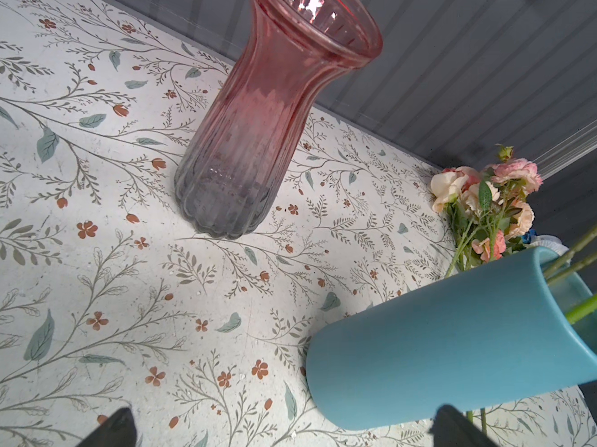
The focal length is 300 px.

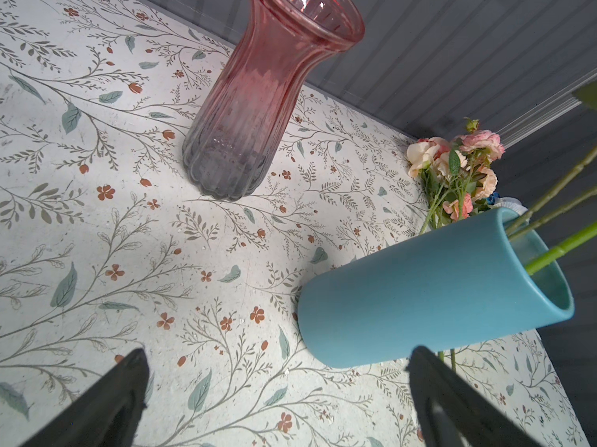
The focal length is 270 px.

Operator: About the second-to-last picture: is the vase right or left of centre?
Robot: right
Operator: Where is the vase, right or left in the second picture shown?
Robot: right
